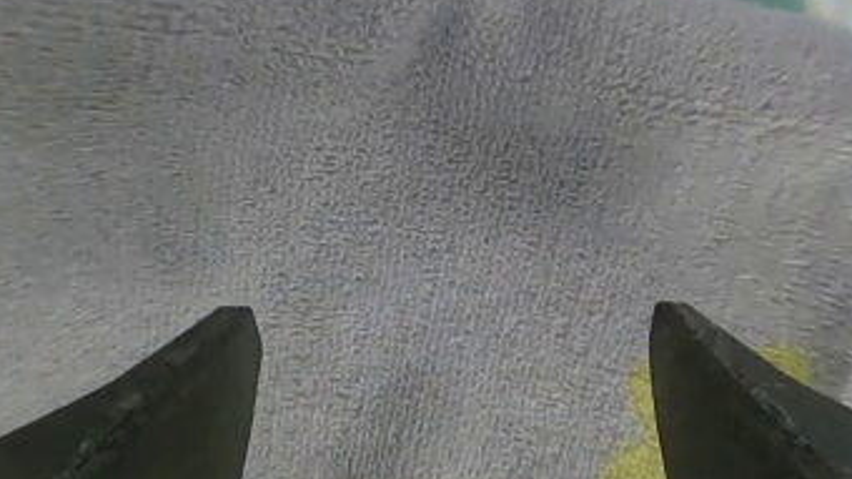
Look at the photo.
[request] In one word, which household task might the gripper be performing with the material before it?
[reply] Folding
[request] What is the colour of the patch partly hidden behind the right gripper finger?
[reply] Yellow
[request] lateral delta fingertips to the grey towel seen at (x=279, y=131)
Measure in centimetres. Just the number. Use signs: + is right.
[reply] -2.6
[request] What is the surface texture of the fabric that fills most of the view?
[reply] The fabric has a looped, fuzzy texture resembling terry cloth.
